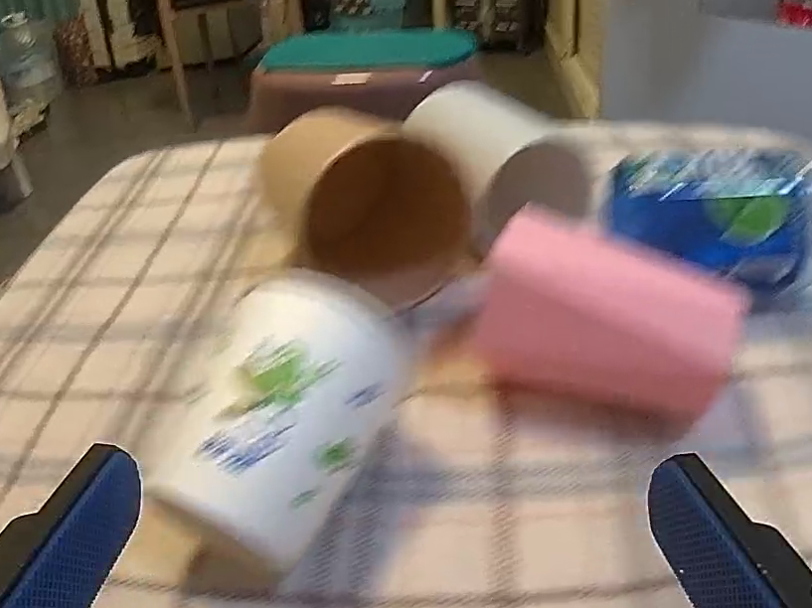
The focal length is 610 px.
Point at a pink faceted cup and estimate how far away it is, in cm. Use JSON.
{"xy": [607, 315], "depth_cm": 20.6}
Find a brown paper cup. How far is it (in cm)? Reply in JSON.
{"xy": [379, 196], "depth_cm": 33.6}
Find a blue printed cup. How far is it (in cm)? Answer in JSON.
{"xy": [727, 216], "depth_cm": 24.3}
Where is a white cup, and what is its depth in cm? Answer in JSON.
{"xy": [508, 156], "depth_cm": 27.8}
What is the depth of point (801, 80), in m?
1.116
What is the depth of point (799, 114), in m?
1.168
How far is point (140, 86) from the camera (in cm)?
244.0
